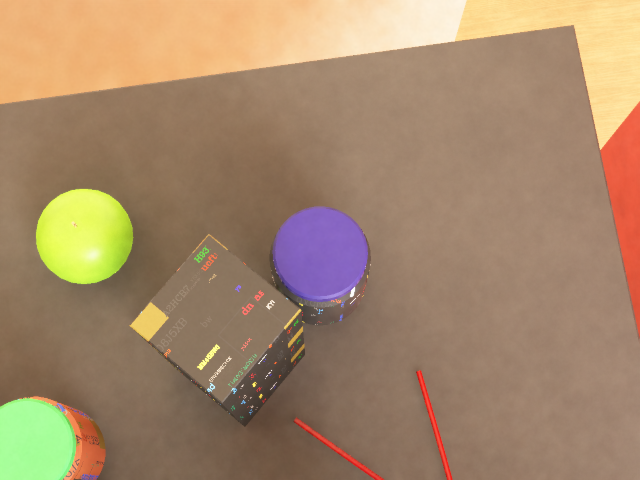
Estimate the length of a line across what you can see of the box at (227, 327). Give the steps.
True span ~ 7.8 cm
Endpoints: (186, 377), (266, 281)
Apparent span = sqrt((266 - 186)**2 + (377 - 281)**2) = 125 px
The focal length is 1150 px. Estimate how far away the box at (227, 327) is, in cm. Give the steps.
Distance = focal length * true span / apparent span = 1150 * 7.8 / 125 = 71.8 cm
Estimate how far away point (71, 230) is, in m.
0.903
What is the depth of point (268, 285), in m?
0.730
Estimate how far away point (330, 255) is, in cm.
85.3
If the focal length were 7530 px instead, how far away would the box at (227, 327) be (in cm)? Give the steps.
Distance = focal length * true span / apparent span = 7530 * 7.8 / 125 = 469.9 cm
